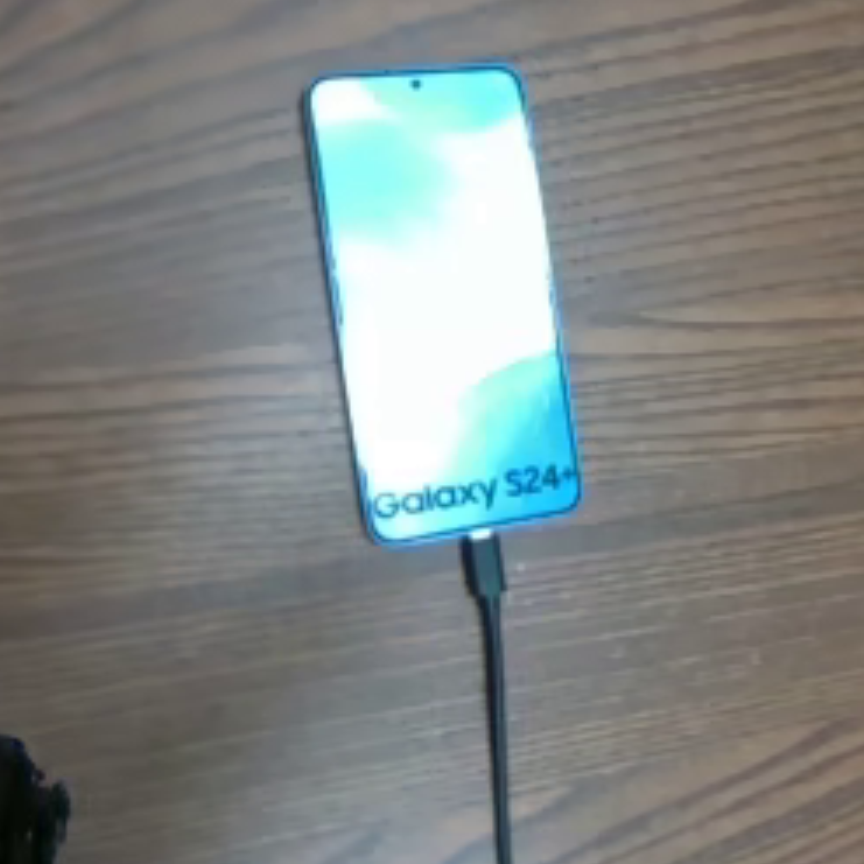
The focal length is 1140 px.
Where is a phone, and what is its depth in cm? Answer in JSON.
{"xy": [425, 141], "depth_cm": 38.5}
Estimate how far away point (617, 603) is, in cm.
41.0
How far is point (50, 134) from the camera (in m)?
0.35
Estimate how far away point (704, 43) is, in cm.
43.0
